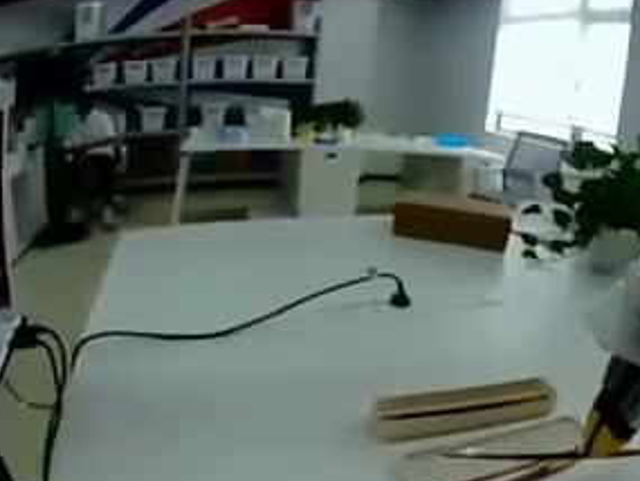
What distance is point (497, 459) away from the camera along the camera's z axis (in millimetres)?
441

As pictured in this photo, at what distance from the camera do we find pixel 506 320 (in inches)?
30.27

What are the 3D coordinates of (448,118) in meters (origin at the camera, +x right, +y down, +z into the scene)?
(1.505, -1.539, 5.582)

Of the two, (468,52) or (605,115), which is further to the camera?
(468,52)

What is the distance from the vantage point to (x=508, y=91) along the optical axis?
14.808ft

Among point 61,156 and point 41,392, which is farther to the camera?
point 61,156

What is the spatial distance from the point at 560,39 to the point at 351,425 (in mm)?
4385

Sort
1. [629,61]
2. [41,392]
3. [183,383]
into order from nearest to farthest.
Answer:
[183,383]
[41,392]
[629,61]

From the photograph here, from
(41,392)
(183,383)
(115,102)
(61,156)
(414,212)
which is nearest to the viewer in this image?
(183,383)

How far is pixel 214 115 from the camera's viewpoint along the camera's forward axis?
562.1 cm

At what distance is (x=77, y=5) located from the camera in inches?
204.38

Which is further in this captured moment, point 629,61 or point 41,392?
point 629,61

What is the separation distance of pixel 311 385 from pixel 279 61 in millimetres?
5796

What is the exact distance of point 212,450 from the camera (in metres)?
0.47

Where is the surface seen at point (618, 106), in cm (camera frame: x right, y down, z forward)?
(224.6, -115.1, 309.8)

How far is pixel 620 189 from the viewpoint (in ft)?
3.34

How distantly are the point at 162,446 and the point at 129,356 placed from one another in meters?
0.21

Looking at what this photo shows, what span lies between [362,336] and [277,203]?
13.255ft

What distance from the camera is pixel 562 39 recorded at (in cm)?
368.5

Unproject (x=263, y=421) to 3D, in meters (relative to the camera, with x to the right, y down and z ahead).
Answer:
(-0.070, 0.203, 0.518)

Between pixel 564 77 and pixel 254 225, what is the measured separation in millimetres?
3630

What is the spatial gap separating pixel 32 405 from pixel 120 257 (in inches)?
56.07

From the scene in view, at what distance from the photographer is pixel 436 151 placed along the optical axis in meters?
3.38
